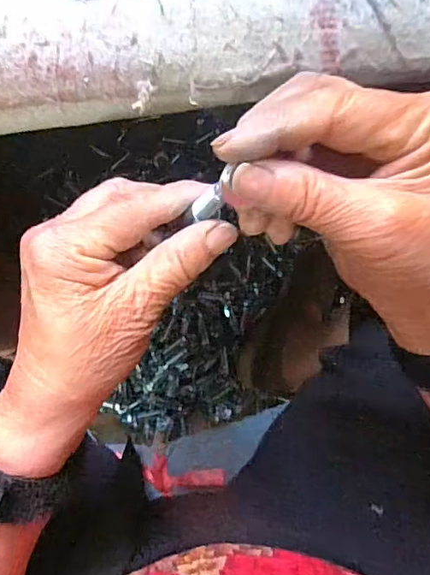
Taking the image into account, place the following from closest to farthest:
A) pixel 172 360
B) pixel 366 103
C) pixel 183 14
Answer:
pixel 366 103
pixel 183 14
pixel 172 360

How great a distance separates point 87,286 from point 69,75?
4.03 inches

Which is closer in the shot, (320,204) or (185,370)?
(320,204)

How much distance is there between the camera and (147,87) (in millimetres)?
221

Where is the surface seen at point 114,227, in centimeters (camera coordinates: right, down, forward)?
(-4.1, -2.4, 19.5)

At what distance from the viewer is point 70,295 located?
19.0 centimetres

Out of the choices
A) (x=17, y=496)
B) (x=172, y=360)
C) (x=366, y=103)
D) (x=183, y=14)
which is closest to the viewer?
(x=366, y=103)

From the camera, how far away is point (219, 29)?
0.771 ft

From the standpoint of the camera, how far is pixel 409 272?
7.07 inches

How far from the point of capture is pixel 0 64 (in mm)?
210

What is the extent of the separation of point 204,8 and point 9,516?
242 mm

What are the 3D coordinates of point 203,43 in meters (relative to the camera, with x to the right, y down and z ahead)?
(-0.007, -0.117, 0.233)

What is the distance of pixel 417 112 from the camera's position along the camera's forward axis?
0.560ft

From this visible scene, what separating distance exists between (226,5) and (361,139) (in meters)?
0.114

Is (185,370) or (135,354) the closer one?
(135,354)

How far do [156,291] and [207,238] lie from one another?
0.031 m

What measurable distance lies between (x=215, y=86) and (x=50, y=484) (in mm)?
200

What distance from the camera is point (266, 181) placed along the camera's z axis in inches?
6.99

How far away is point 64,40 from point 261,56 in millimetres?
94

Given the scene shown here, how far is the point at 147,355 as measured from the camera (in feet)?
2.070

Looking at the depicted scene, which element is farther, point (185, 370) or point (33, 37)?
point (185, 370)

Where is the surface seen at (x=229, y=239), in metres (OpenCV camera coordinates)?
(0.005, -0.021, 0.210)

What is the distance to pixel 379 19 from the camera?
254mm
